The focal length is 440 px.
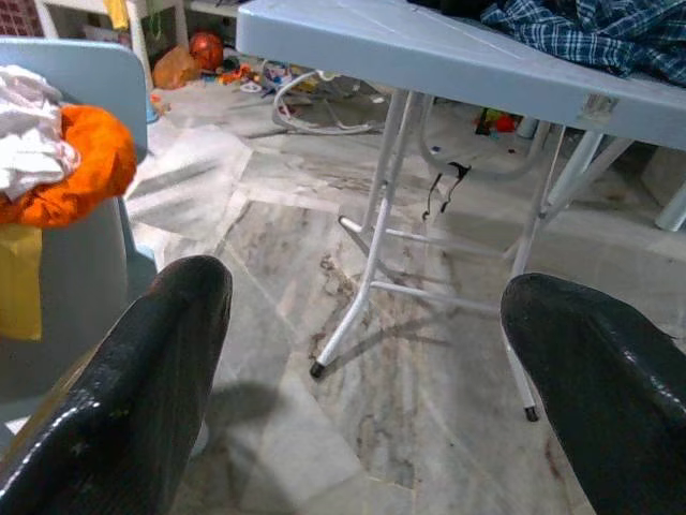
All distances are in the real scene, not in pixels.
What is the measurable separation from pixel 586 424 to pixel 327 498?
85.5 cm

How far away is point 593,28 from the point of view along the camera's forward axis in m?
0.495

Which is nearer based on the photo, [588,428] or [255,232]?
[588,428]

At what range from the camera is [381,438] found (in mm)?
905

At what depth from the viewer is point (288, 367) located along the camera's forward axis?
100.2cm

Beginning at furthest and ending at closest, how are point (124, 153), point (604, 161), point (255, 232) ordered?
point (255, 232) → point (604, 161) → point (124, 153)

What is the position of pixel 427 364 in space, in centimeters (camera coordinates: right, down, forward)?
(20.3, 26.6, 106.3)

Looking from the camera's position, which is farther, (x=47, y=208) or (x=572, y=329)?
(x=47, y=208)

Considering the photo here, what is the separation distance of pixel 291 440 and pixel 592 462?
888mm

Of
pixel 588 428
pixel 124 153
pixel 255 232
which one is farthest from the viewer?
pixel 255 232

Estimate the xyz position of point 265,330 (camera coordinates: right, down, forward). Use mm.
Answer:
(-195, 186, 1073)

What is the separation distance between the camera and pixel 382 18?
536mm

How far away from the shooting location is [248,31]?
1.519 feet

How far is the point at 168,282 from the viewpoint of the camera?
0.080 meters

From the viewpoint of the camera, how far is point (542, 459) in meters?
0.919

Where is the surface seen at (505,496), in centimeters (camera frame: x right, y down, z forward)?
(31.9, 47.6, 85.4)

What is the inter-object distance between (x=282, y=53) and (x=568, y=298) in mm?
463

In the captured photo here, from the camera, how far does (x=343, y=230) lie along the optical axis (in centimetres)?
141.6

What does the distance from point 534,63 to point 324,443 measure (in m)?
0.762

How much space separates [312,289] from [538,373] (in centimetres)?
112.4

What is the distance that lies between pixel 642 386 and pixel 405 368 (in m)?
1.019

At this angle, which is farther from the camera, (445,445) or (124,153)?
(445,445)

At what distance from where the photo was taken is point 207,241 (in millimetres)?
1288
